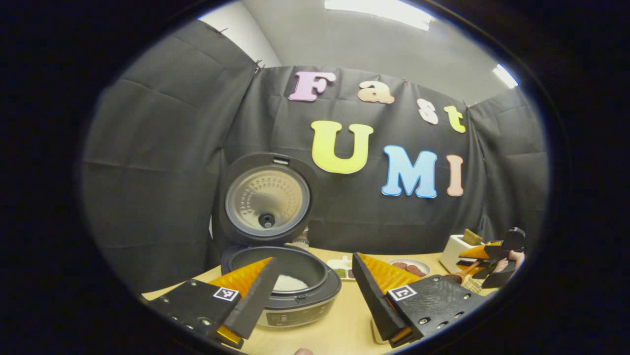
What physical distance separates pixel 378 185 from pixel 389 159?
0.18 m

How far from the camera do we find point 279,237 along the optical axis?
15.85 inches

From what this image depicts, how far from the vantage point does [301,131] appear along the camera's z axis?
89.2cm

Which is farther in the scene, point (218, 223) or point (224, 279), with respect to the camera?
point (218, 223)

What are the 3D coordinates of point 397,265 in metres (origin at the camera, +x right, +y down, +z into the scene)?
(0.360, 0.426, 0.529)

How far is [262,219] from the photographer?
1.221ft

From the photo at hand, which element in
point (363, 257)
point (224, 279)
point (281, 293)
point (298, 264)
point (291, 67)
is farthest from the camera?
point (291, 67)

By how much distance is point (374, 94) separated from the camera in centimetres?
88.6

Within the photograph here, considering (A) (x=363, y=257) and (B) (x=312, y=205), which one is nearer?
(A) (x=363, y=257)

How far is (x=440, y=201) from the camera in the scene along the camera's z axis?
74.6 centimetres

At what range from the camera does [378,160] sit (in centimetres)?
83.7

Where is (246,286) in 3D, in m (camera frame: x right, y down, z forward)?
(-0.052, 0.090, 0.083)

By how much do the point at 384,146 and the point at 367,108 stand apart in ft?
1.02

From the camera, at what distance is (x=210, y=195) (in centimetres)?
73.1

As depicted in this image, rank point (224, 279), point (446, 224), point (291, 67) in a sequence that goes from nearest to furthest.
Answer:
point (224, 279) → point (446, 224) → point (291, 67)

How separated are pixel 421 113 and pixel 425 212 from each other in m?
0.74

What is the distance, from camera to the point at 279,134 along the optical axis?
2.911 feet

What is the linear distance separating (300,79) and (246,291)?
1310mm

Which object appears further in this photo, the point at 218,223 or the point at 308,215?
the point at 218,223

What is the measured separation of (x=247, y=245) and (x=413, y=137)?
40.74 inches

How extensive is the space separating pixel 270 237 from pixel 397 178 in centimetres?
74.0

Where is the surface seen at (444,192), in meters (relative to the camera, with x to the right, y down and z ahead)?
(0.814, 0.089, 0.745)

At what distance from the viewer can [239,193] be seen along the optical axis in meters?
0.33
